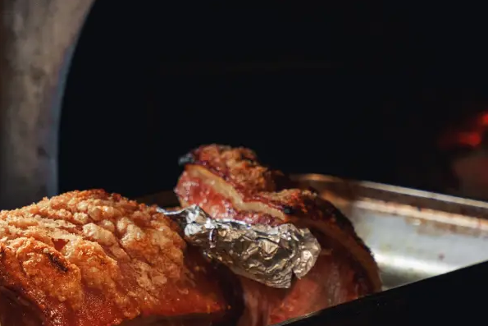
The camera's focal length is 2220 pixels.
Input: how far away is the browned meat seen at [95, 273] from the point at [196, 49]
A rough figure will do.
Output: About 2 ft.
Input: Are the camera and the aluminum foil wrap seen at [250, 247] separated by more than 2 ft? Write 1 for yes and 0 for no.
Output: 1
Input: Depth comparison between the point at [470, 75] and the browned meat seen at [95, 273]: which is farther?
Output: The point at [470, 75].
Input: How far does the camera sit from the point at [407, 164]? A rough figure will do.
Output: About 7 ft.
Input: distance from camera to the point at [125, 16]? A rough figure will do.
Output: About 7 ft.
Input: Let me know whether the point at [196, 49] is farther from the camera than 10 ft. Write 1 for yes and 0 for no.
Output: 0
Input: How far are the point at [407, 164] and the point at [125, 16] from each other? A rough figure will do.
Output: About 1 ft.
